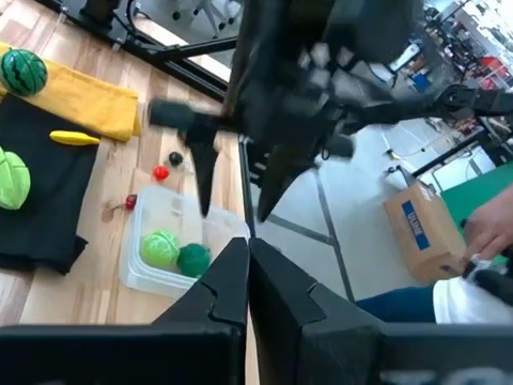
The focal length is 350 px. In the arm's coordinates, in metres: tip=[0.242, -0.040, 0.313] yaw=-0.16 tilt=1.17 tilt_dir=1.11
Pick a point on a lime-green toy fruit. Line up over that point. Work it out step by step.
Lime-green toy fruit: pixel (1, 169)
Spot straight below the gripper: below the picture
Gap right in the picture ≈ -0.114 m
Gap up in the picture ≈ 0.221 m
Picture right, in the arm's axes = (cos(yaw), sin(yaw)) = (cos(-0.16), sin(-0.16)) = (0.987, -0.159)
Picture up, in the arm's axes = (-sin(yaw), cos(yaw)) = (0.159, 0.987)
Move = gap right × picture right + gap up × picture up = -0.114 × (0.987, -0.159) + 0.221 × (0.159, 0.987) = (-0.077, 0.236) m
Target = tip + move = (0.242, -0.040) + (-0.077, 0.236) = (0.165, 0.196) m
Length of the move = √((-0.077)² + 0.236²) = 0.248 m
Already lined up (within 0.02 m)? 0.248 ≥ 0.02, so no
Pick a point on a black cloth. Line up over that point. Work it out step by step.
Black cloth: pixel (18, 240)
Spot straight below the gripper: below the picture
Gap right in the picture ≈ -0.068 m
Gap up in the picture ≈ 0.158 m
Picture right, in the arm's axes = (cos(yaw), sin(yaw)) = (cos(-0.16), sin(-0.16)) = (0.987, -0.159)
Picture up, in the arm's axes = (-sin(yaw), cos(yaw)) = (0.159, 0.987)
Move = gap right × picture right + gap up × picture up = -0.068 × (0.987, -0.159) + 0.158 × (0.159, 0.987) = (-0.042, 0.167) m
Target = tip + move = (0.242, -0.040) + (-0.042, 0.167) = (0.200, 0.127) m
Length of the move = √((-0.042)² + 0.167²) = 0.172 m
Already lined up (within 0.02 m)? 0.172 ≥ 0.02, so no
